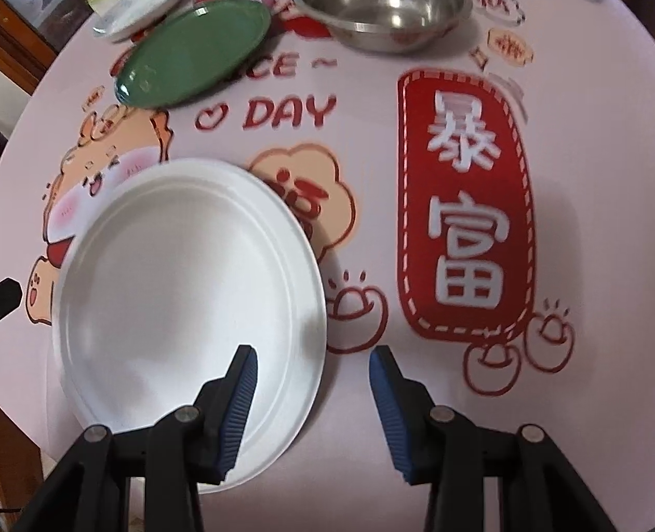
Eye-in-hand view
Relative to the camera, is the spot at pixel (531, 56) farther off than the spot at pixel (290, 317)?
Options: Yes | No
Yes
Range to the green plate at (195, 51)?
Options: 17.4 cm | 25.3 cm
25.3 cm
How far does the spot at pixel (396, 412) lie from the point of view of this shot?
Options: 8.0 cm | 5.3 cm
8.0 cm
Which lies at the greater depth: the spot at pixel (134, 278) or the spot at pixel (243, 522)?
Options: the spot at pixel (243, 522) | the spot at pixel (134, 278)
the spot at pixel (134, 278)
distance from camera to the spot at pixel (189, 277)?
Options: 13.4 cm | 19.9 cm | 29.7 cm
19.9 cm
